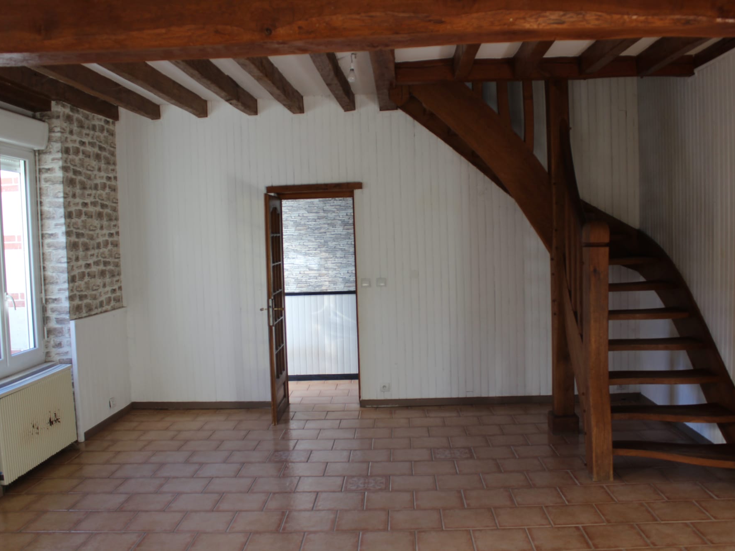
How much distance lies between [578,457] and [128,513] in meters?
3.33

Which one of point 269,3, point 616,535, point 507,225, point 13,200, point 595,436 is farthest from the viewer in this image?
point 507,225

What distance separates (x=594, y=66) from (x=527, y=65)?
52 centimetres

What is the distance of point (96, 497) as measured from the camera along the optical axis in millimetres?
4259

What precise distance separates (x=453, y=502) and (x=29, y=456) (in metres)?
3.28

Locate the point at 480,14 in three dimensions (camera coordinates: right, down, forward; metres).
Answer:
(0.53, -1.22, 2.71)

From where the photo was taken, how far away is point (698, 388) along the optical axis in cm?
478

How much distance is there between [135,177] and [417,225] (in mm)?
3035

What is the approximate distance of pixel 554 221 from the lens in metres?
4.90

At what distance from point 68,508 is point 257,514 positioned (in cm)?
136

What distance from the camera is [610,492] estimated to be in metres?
3.96

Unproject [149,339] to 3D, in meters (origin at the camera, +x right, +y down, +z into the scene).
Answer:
(-2.35, 0.69, 6.35)

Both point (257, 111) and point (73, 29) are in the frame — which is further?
point (257, 111)

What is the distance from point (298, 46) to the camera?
113 inches

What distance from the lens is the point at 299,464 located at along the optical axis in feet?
15.4

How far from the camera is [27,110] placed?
5014mm

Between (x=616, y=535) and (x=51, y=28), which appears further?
(x=616, y=535)

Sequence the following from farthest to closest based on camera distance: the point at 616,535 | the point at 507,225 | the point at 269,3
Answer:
the point at 507,225 → the point at 616,535 → the point at 269,3

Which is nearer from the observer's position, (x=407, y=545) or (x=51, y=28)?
(x=51, y=28)

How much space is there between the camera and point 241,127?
241 inches

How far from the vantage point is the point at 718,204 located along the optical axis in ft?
14.3

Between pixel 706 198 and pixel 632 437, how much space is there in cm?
206

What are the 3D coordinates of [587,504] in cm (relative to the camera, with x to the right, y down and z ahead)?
(144, 150, 380)
